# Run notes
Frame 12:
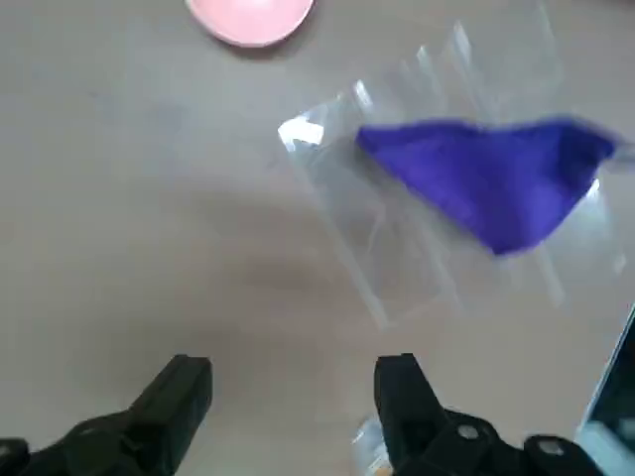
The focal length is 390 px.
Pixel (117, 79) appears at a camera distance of 43 cm.
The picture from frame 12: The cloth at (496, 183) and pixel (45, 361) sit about 58 cm from each other.
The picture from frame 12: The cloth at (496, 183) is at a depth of 37 cm.
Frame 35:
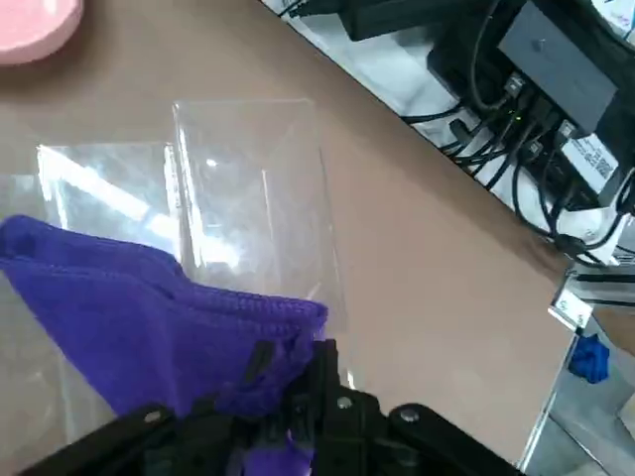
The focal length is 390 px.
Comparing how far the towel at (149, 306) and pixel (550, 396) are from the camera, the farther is pixel (550, 396).
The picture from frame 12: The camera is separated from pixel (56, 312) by 48 cm.
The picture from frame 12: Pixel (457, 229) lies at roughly 52 cm from the camera.
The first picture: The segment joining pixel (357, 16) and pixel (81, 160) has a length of 36 cm.
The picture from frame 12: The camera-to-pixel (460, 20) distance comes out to 46 cm.
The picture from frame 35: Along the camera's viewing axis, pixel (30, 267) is 20 cm out.
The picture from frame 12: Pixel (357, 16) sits 44 cm from the camera.
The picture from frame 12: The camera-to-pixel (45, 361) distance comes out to 49 cm.
